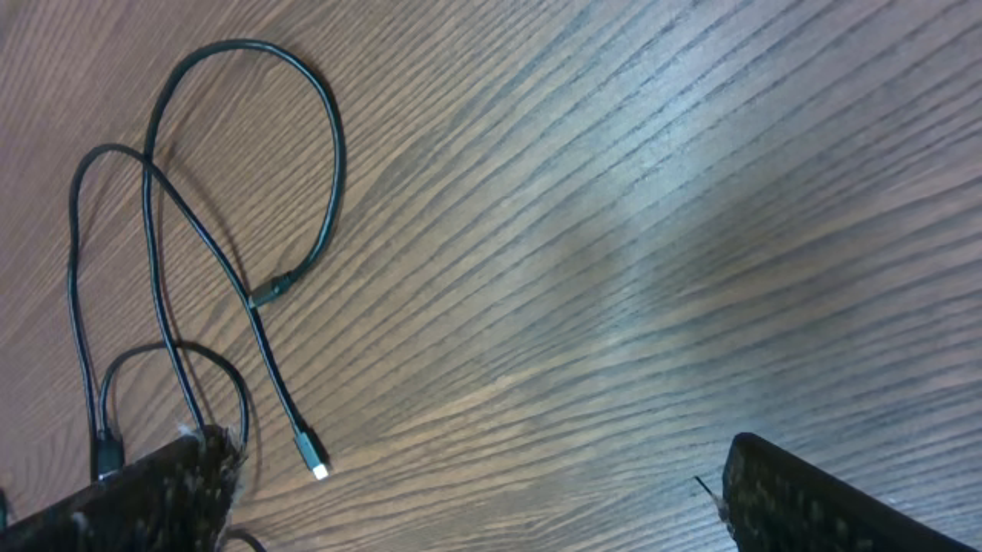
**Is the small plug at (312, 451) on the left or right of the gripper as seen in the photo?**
left

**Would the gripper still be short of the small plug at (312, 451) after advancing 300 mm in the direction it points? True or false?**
false

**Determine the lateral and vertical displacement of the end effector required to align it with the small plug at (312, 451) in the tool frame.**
left by 107 mm and down by 153 mm

